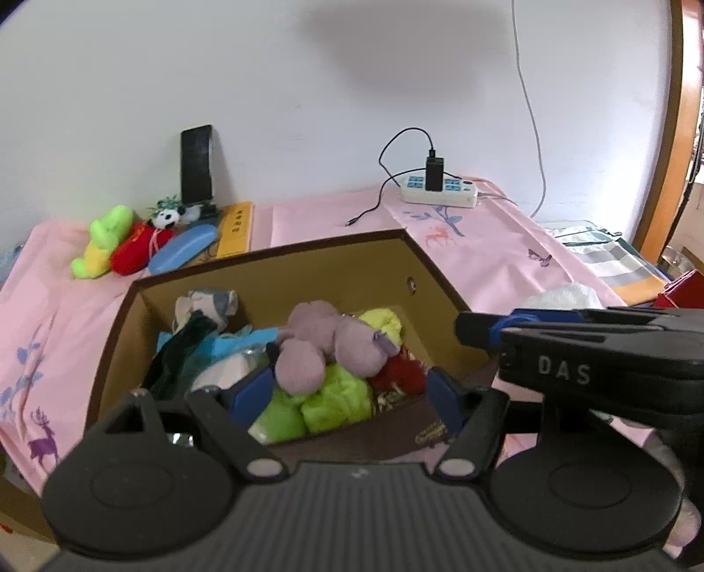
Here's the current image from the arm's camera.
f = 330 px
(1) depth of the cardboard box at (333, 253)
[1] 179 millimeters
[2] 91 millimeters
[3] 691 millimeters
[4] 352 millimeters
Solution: 4
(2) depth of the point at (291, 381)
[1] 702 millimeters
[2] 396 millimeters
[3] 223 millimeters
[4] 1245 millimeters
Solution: 3
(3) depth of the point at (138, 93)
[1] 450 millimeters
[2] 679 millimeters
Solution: 1
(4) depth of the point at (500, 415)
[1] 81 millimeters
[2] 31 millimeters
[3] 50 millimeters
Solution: 1
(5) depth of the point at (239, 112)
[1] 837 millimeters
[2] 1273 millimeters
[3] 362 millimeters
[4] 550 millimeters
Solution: 4
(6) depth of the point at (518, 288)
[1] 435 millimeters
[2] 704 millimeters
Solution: 1
